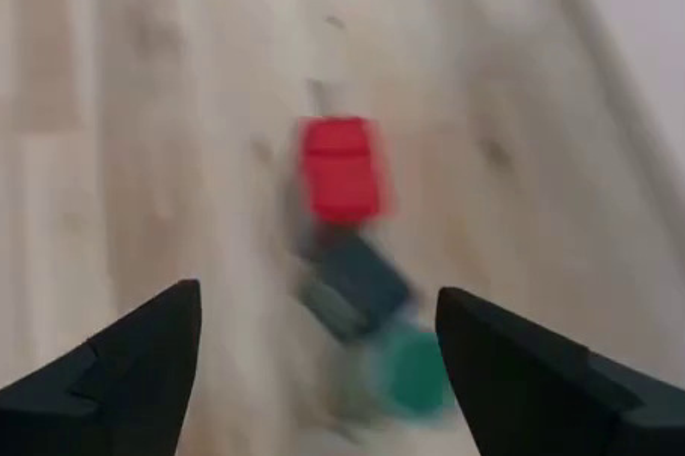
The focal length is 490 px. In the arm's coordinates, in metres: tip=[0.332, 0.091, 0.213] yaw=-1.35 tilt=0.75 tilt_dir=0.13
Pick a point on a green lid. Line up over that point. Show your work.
Green lid: pixel (411, 373)
Going straight down, the gripper lands at: (266, 380)
Gap right in the image: about 0.061 m
Gap up in the image: about -0.004 m
Image right, in the arm's axes = (cos(yaw), sin(yaw)) = (cos(-1.35), sin(-1.35)) = (0.219, -0.976)
Image up, in the arm's axes = (-sin(yaw), cos(yaw)) = (0.976, 0.219)
Move = gap right * image right + gap up * image up = 0.061 * (0.219, -0.976) + (-0.004) * (0.976, 0.219) = (0.009, -0.060) m
New position = tip + move = (0.332, 0.091) + (0.009, -0.060) = (0.341, 0.031) m
Length of the move = sqrt(0.009^2 + (-0.060)^2) = 0.061 m
Lined up to begin with (within 0.02 m)? 0.061 >= 0.02, so no
